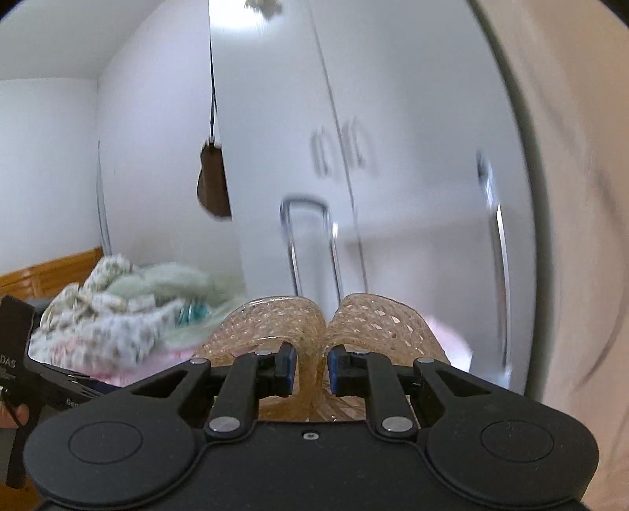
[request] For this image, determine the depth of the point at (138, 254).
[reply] 72.2 inches.
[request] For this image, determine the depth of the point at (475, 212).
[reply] 18.4 inches.
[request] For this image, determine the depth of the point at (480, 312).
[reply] 19.7 inches.
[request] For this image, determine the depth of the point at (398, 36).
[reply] 17.2 inches.
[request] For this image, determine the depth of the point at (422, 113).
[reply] 18.4 inches.
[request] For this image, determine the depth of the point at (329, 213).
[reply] 24.2 inches.
